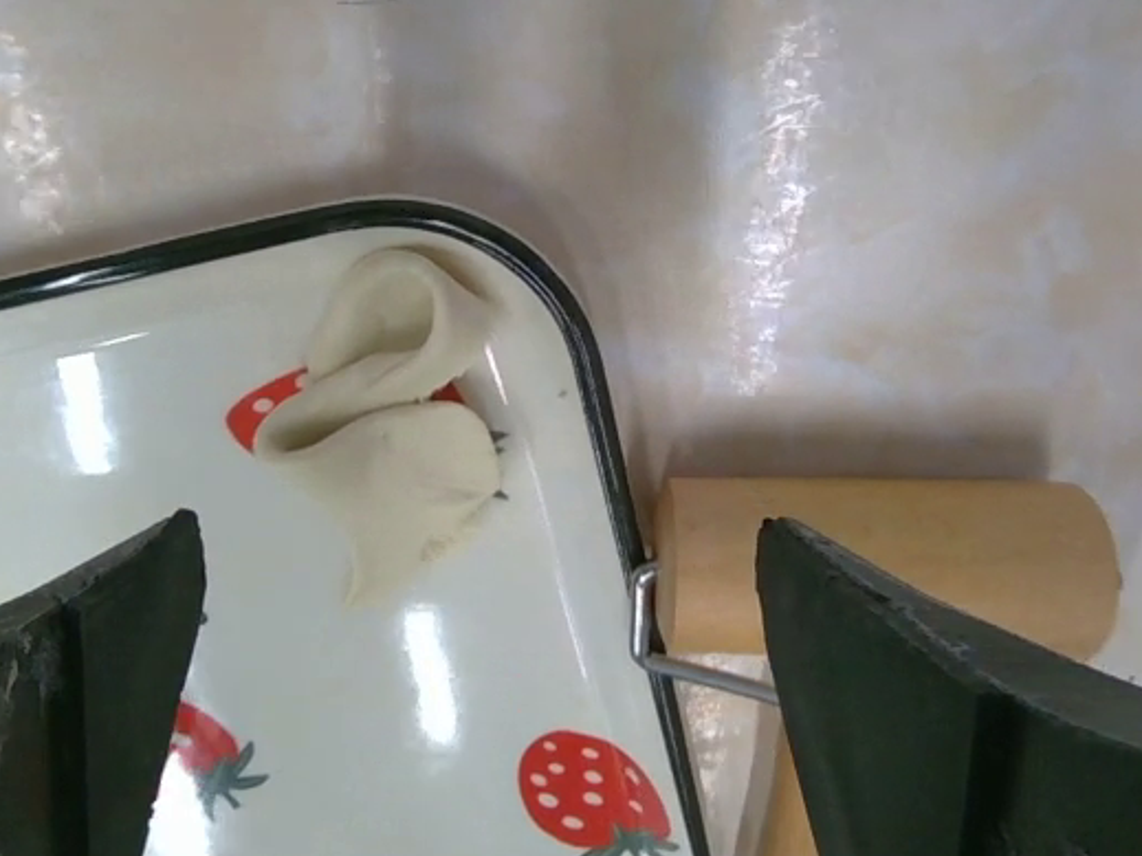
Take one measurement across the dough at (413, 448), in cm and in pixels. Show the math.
Real span ≈ 5.5 cm
Edge pixels: (307, 367), (484, 502)
Span in pixels = √((484 - 307)² + (502 - 367)²) = 223 px
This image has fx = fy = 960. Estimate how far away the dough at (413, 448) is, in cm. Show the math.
Distance from the camera = focal length · real span / span in pixels = 960 · 5.5 / 223 = 23.7 cm
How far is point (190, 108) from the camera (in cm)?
20.3
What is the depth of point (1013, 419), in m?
0.223
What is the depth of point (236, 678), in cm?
27.8
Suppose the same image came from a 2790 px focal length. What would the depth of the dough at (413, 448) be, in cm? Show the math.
Distance from the camera = focal length · real span / span in pixels = 2790 · 5.5 / 223 = 68.8 cm
